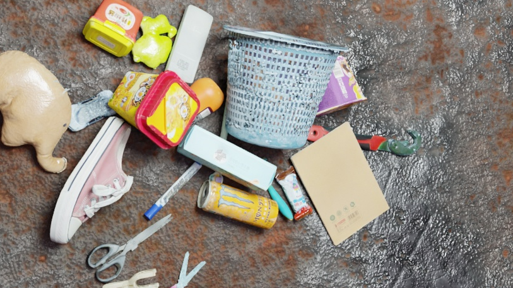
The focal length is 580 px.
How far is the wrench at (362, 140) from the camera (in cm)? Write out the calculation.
Edges: (307, 138), (421, 143)
True size across the view: about 23.5 cm
Size in pixels = sqrt((421 - 307)^2 + (143 - 138)^2) = 114 px
Distance from the camera = focal length * true size / size in pixels = 580 * 23.5 / 114 = 119.6 cm
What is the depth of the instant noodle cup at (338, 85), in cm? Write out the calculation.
Edges: (316, 115), (366, 97)
True size across the view: about 10.4 cm
Size in pixels = sqrt((366 - 316)^2 + (115 - 97)^2) = 53 px
Distance from the camera = focal length * true size / size in pixels = 580 * 10.4 / 53 = 113.8 cm
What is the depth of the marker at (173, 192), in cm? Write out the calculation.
Edges: (199, 163), (145, 218)
True size across the view: about 14.3 cm
Size in pixels = sqrt((199 - 145)^2 + (218 - 163)^2) = 77 px
Distance from the camera = focal length * true size / size in pixels = 580 * 14.3 / 77 = 107.7 cm
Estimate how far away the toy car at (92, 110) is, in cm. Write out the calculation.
Edges: (68, 129), (112, 109)
True size across the view: about 8.7 cm
Size in pixels = sqrt((112 - 68)^2 + (129 - 109)^2) = 48 px
Distance from the camera = focal length * true size / size in pixels = 580 * 8.7 / 48 = 105.1 cm
